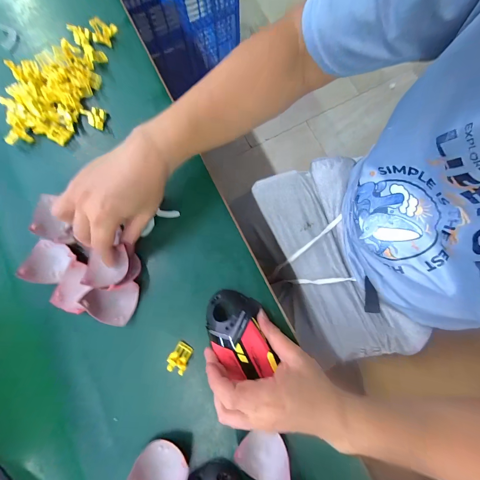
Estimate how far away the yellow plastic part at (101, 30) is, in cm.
37.8
